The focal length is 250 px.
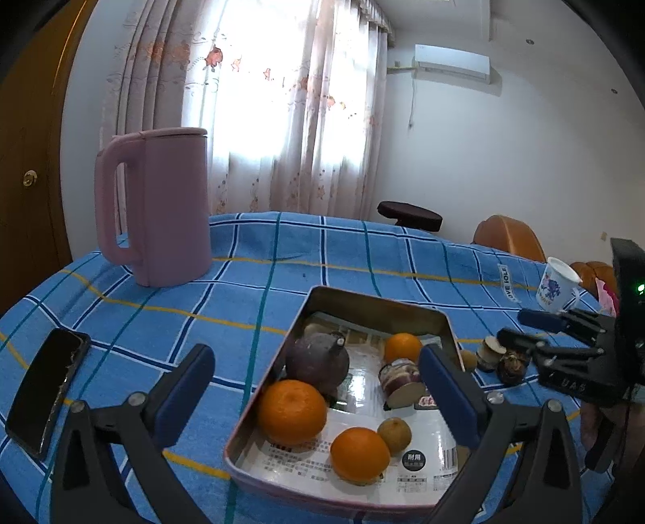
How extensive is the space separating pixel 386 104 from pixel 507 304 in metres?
2.61

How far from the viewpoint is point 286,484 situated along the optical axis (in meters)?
0.12

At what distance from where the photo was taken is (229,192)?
111.0 centimetres

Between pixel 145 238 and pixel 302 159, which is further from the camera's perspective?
pixel 302 159

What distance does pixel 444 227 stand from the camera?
2.29 meters

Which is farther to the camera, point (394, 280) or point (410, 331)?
point (394, 280)

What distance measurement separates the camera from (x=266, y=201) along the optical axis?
1.30m

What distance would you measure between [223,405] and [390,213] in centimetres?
208.7

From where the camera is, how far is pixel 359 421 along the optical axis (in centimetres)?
16.7

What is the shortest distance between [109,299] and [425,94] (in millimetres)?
2877

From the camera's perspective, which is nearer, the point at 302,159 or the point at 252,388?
the point at 252,388

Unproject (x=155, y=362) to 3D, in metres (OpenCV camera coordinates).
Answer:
(-0.149, 0.080, 0.184)

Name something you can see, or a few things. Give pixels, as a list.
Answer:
- dark phone (48, 387)

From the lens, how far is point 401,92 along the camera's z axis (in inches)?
77.39

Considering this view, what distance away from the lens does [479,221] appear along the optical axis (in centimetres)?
207.3

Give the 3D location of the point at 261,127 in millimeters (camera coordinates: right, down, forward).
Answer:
(-274, -759, 1077)

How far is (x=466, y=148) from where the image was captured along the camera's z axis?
188.6 centimetres

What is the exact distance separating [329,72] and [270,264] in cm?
156.8
